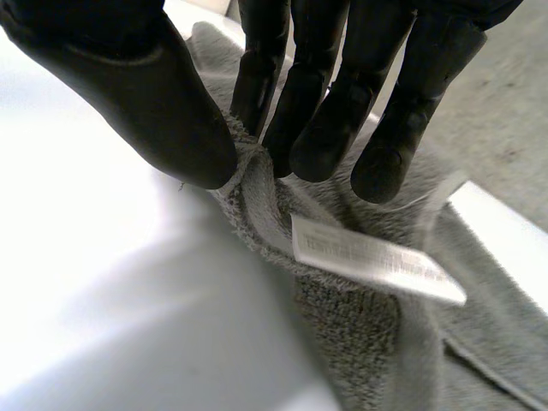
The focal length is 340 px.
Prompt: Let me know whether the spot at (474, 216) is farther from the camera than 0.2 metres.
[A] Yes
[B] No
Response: A

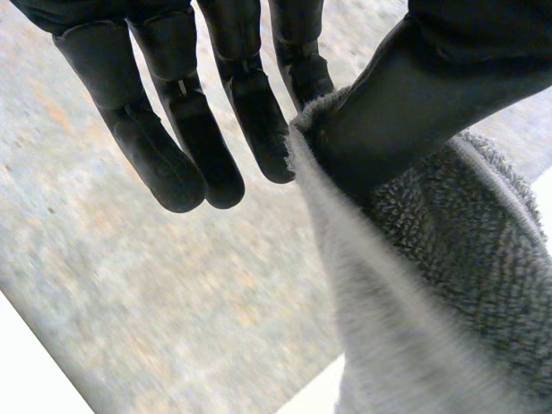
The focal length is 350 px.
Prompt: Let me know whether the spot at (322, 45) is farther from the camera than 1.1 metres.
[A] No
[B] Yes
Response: A

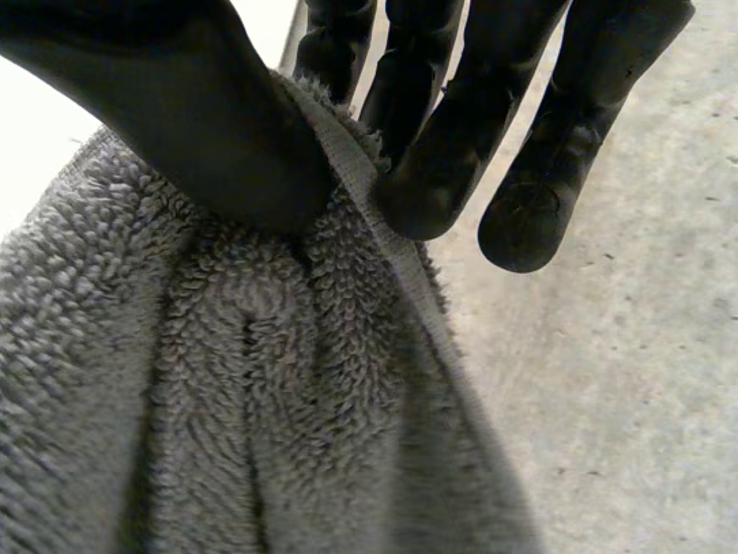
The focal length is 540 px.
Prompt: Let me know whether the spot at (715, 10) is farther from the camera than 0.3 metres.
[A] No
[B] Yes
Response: B

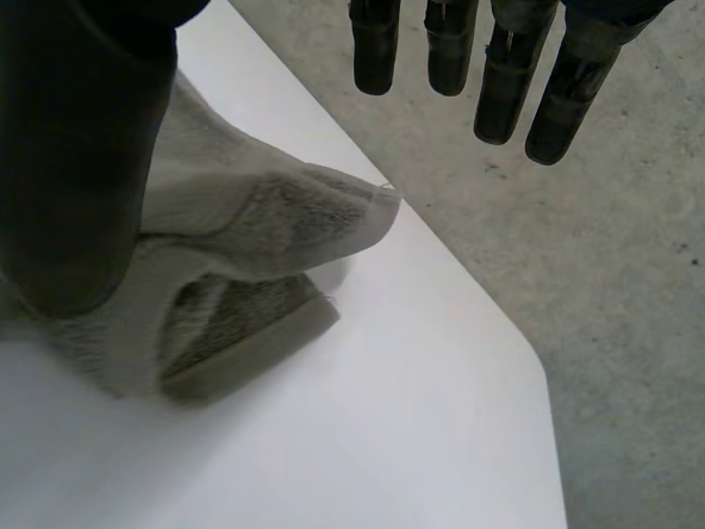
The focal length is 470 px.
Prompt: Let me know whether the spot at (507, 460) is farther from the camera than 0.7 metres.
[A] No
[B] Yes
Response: A

